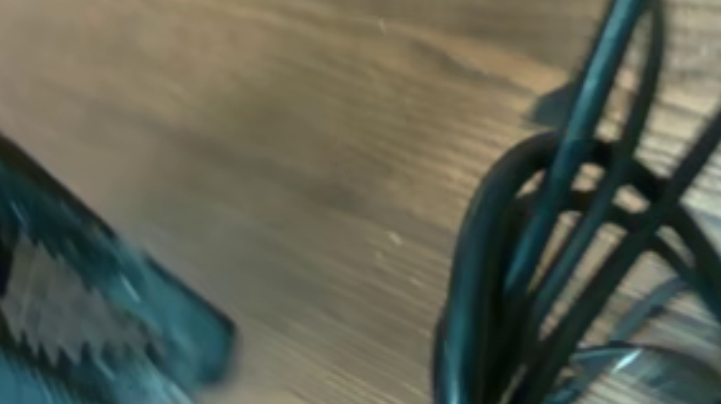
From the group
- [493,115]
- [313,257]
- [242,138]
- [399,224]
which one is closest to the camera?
[493,115]

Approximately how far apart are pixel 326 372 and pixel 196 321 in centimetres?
17.7

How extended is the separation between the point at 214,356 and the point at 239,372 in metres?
0.205

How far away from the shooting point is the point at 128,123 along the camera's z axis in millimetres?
445

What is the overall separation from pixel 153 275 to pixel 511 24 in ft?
0.590

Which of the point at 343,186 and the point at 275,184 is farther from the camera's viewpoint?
the point at 275,184

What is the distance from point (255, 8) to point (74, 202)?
0.746ft

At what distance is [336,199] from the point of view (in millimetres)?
353

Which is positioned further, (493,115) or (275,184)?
(275,184)

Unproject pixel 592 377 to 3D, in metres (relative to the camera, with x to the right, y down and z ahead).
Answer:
(0.080, 0.060, 0.276)

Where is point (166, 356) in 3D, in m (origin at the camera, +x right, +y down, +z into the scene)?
(-0.040, 0.032, 0.181)

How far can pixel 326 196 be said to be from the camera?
357mm

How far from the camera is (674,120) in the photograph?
264 mm

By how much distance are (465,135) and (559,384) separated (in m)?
0.099

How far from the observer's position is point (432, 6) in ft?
1.082

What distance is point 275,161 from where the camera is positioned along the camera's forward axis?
377mm

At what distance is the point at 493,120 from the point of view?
308 millimetres

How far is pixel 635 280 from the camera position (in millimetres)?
268

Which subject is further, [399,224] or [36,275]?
[399,224]

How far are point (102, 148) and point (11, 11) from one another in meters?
0.132

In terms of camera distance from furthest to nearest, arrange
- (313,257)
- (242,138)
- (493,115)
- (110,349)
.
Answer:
(242,138), (313,257), (493,115), (110,349)

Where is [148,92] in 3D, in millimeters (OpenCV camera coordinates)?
(-105, -56, 436)

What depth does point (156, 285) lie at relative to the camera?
0.594ft
